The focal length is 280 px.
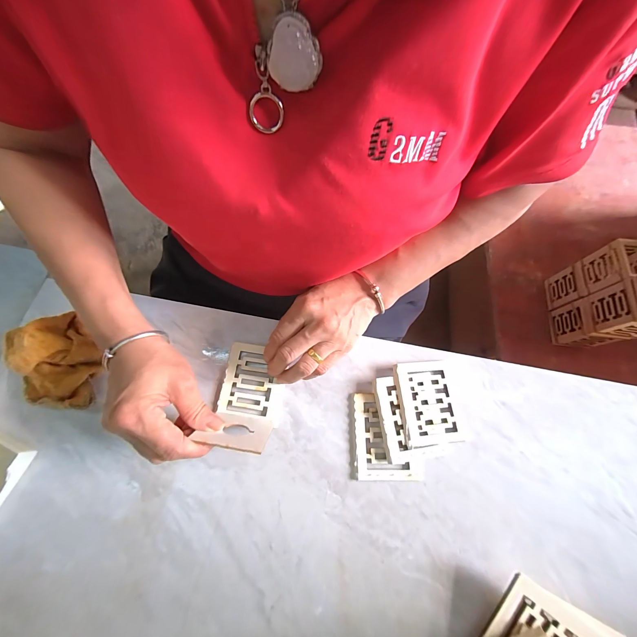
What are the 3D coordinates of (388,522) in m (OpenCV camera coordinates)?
(0.065, 0.190, 0.262)

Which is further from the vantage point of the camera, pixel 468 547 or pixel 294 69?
pixel 468 547

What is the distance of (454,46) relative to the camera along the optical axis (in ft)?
0.44

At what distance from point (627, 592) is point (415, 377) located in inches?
9.81

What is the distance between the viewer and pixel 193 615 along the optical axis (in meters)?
0.24

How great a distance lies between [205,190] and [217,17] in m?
0.08

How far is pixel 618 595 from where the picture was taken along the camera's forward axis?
244 millimetres

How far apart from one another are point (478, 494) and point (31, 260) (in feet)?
1.84

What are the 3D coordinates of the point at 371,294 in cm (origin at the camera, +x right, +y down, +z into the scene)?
(5.3, -2.4, 28.2)

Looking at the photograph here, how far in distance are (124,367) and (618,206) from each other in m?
1.03

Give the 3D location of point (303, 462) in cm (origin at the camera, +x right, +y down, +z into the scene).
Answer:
(-1.5, 14.3, 27.9)

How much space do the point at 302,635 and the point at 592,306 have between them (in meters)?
0.61

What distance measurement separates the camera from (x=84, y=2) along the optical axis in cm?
13.3

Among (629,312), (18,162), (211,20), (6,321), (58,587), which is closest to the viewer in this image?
(211,20)

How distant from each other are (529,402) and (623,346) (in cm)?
48.7

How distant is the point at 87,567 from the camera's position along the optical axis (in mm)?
251

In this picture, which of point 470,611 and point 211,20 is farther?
point 470,611

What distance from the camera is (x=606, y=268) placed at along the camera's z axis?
18.35 inches

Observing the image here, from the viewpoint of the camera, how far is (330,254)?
0.22m

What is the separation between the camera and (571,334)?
1.699 feet

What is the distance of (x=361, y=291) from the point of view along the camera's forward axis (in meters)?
0.28

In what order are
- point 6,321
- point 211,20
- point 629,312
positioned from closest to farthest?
point 211,20 → point 6,321 → point 629,312
